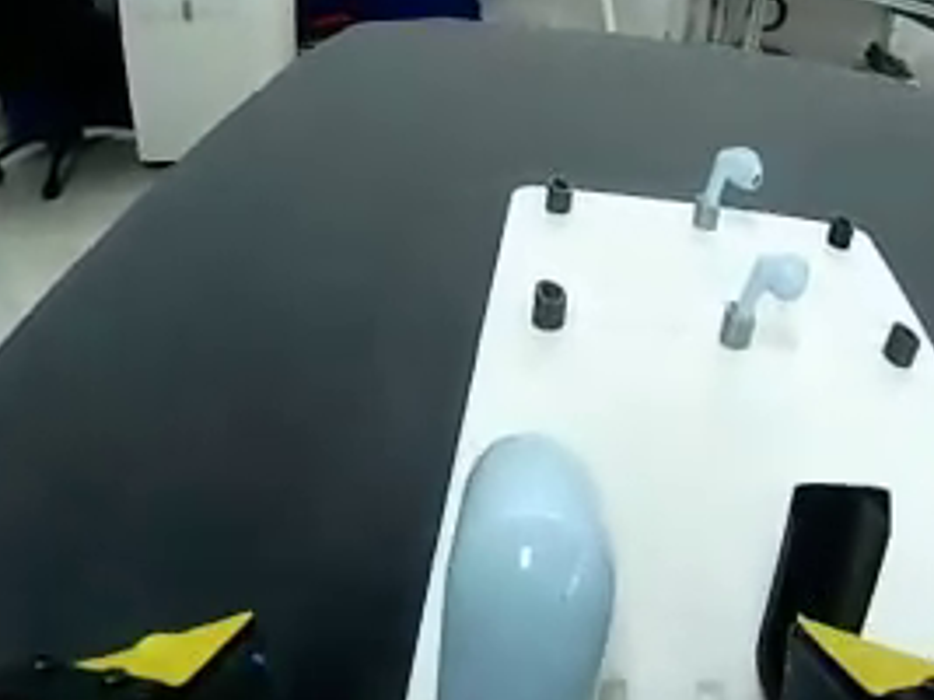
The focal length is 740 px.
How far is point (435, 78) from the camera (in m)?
0.462
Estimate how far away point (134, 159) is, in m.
2.192
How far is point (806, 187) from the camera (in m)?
0.363
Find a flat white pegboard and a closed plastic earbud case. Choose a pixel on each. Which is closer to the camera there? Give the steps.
Flat white pegboard: pixel (666, 386), depth ≈ 21.2 cm
Closed plastic earbud case: pixel (526, 603), depth ≈ 9.2 cm
Compare the depths: 9.2 < 21.2
Answer: closed plastic earbud case
